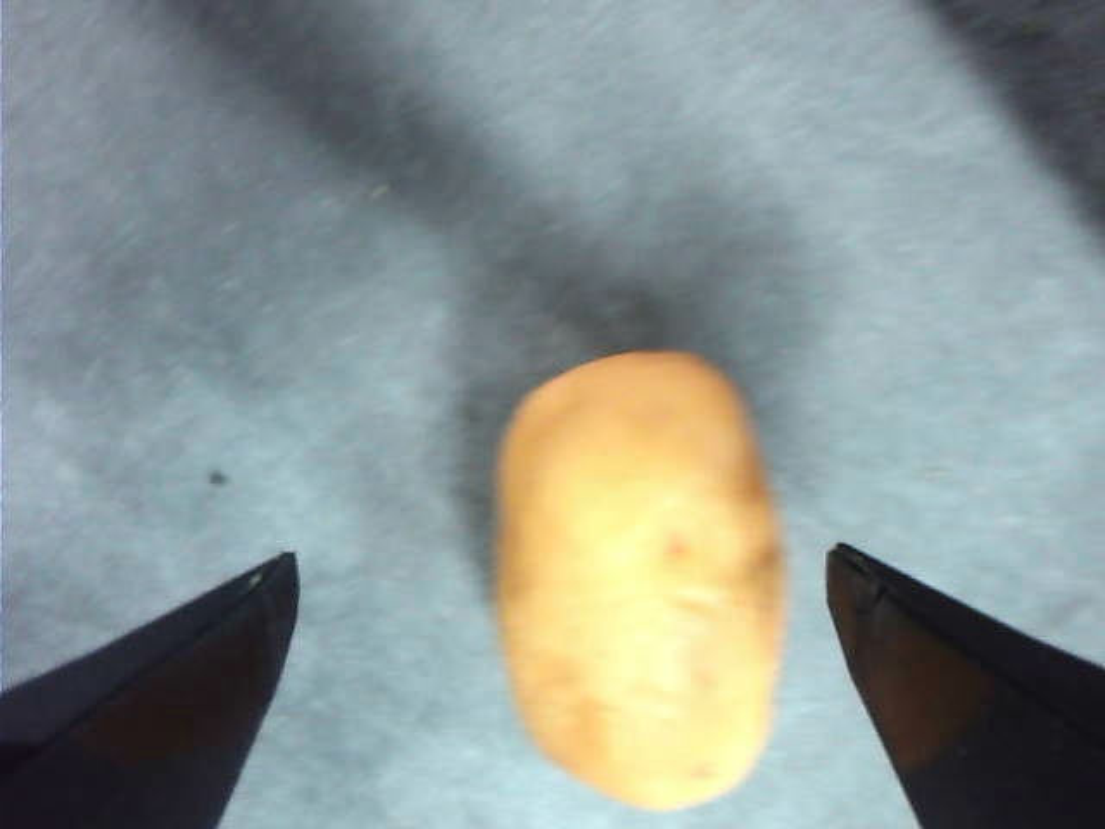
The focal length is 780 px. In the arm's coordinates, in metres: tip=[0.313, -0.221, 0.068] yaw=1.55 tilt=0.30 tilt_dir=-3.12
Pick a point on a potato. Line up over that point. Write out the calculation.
Potato: at (639, 556)
Where the gripper would land: (565, 566)
Error right in the picture ~ 0.013 m
Error up in the picture ~ 0.002 m
Picture right, in the arm's axes = (cos(yaw), sin(yaw)) = (cos(1.55), sin(1.55)) = (0.021, 1.000)
Picture up, in the arm's axes = (-sin(yaw), cos(yaw)) = (-1.000, 0.021)
Move = error right * picture right + error up * picture up = 0.013 * (0.021, 1.000) + 0.002 * (-1.000, 0.021) = (-0.002, 0.013) m
Goal = tip + move = (0.313, -0.221) + (-0.002, 0.013) = (0.311, -0.208) m
Distance to move = sqrt((-0.002)**2 + 0.013**2) = 0.013 m
Lined up before moving (within 0.02 m)? 0.013 < 0.02, so yes
